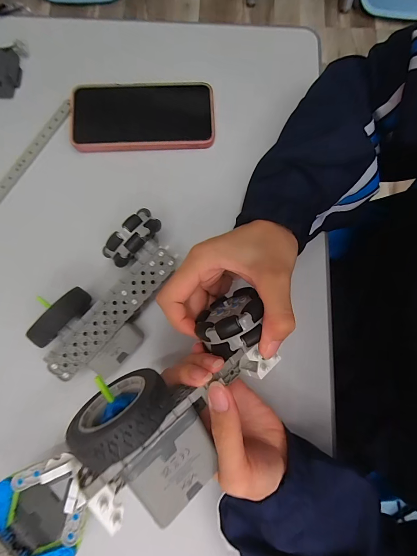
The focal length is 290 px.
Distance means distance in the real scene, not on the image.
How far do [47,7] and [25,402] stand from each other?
1472 millimetres

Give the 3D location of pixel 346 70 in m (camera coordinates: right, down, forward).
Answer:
(0.143, -0.214, 0.299)

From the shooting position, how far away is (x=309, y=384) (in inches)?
11.62

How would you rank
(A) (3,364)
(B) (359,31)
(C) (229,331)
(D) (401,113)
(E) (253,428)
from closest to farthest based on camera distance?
(C) (229,331) < (E) (253,428) < (D) (401,113) < (A) (3,364) < (B) (359,31)

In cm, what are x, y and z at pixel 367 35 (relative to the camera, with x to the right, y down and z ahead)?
(61.5, -93.4, 111.7)

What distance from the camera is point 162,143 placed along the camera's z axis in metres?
0.331

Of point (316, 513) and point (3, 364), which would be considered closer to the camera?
point (316, 513)

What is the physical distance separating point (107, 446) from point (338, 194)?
231mm

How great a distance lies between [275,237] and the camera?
0.222 m

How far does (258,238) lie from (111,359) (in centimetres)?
17.8

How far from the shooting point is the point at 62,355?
26.2 centimetres

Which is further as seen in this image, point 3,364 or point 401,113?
point 3,364

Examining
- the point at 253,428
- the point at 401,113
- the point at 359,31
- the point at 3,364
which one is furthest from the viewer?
the point at 359,31

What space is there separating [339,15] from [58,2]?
3.613 feet

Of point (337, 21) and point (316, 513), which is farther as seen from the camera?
point (337, 21)

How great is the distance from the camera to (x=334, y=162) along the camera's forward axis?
24.9 cm

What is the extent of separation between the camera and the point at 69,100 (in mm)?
346

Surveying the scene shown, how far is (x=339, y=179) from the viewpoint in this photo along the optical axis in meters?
0.237

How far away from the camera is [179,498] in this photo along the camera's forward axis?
0.589 feet

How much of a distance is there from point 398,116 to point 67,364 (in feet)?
1.228

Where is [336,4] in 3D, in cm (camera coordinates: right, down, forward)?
(48.3, -103.3, 109.7)

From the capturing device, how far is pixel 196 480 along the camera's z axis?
187 millimetres

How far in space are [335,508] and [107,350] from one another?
225 millimetres
